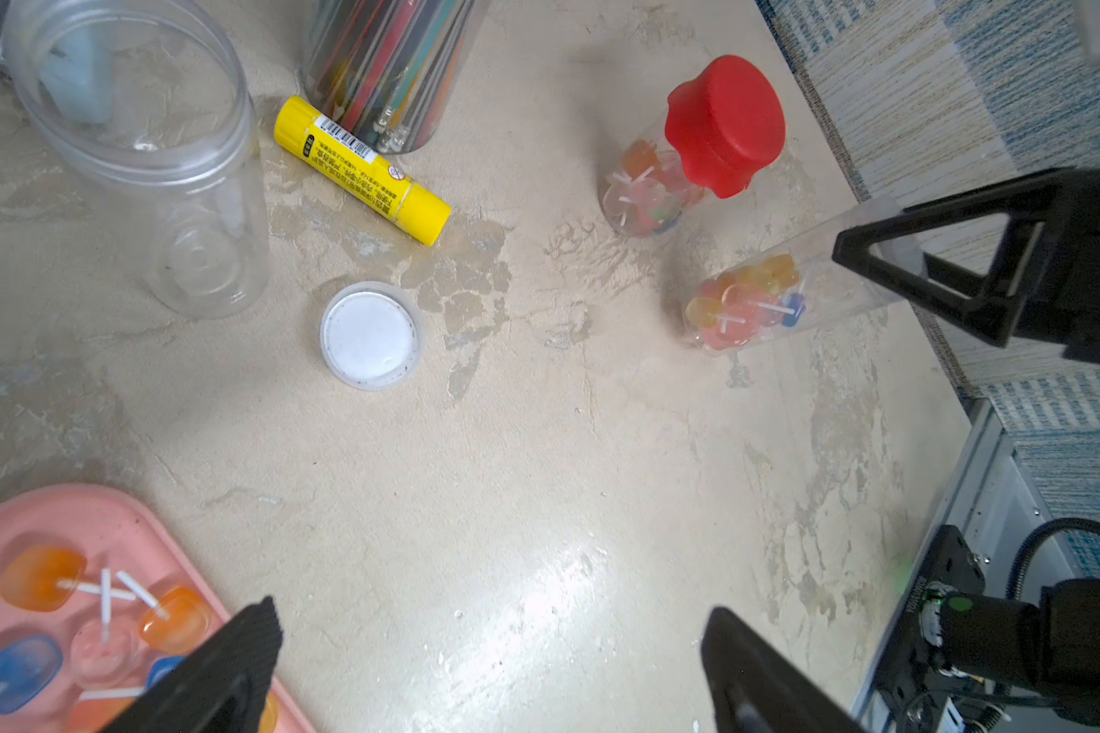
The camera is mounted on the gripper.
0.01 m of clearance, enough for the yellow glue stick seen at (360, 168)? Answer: No.
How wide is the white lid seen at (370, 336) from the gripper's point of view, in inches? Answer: Approx. 2.1 in.
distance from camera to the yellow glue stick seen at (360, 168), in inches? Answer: Approx. 9.1 in.
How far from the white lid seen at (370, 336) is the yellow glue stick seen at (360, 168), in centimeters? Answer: Approx. 8.2 cm.
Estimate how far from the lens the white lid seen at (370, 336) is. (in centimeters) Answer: Approx. 24.0 cm.
